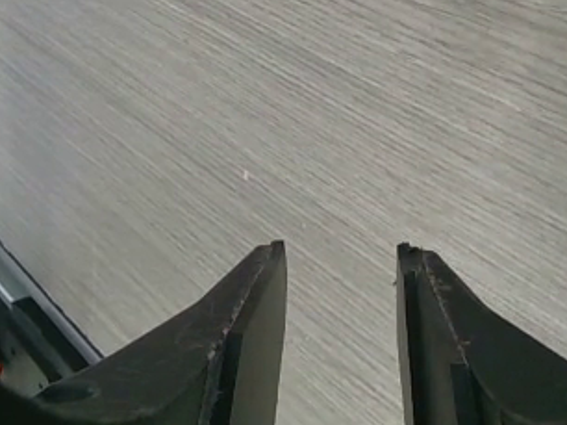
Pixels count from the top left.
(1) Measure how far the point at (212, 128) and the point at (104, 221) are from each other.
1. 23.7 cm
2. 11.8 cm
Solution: 2
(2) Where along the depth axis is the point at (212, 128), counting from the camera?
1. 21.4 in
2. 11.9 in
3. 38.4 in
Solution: 2
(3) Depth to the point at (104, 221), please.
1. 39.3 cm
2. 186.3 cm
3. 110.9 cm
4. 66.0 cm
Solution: 1
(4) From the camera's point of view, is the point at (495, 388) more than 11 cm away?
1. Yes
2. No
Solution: 2
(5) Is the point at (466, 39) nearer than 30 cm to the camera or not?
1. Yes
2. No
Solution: 1
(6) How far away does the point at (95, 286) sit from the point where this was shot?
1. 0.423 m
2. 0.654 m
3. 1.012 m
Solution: 1
